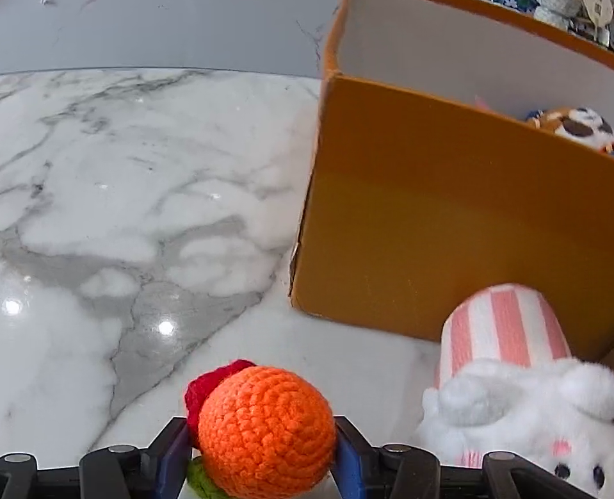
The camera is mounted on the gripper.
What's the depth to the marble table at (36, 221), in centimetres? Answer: 24.1cm, roughly.
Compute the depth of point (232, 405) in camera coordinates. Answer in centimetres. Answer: Estimated at 12.0cm.
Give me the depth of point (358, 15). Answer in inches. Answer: Roughly 12.3in.
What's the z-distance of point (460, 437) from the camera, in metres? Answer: It's about 0.130m away.
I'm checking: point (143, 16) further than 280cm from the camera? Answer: Nope.
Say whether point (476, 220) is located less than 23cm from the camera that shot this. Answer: Yep.
